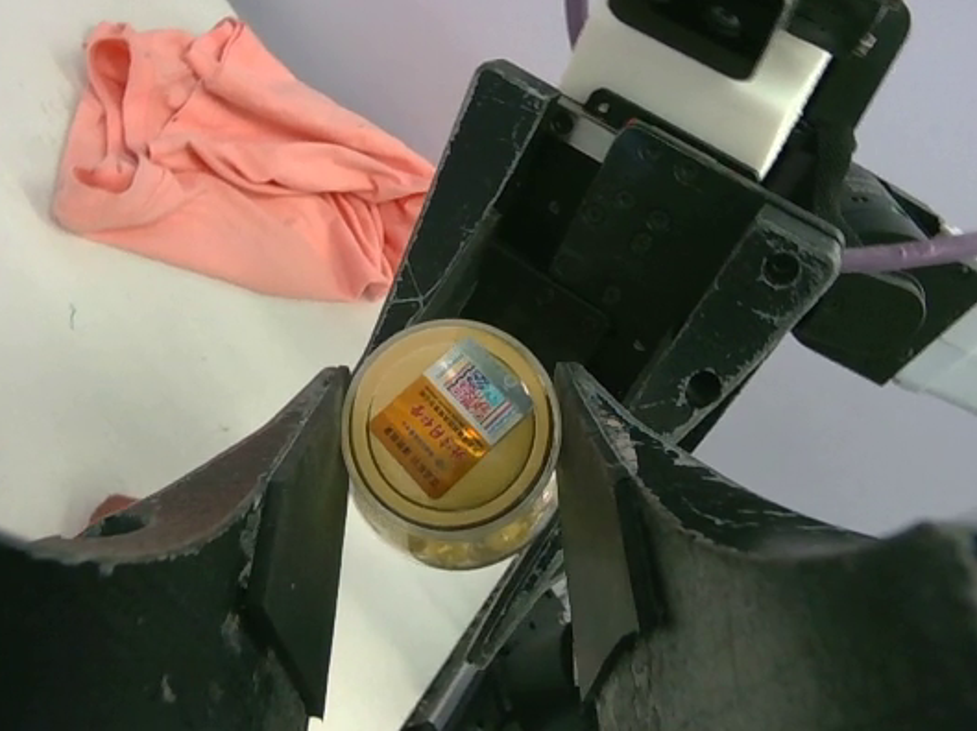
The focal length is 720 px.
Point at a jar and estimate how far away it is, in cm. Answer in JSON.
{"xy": [449, 418], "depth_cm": 12.6}
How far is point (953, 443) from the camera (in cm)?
61.8
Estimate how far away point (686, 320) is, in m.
0.170
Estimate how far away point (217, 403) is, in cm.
45.6
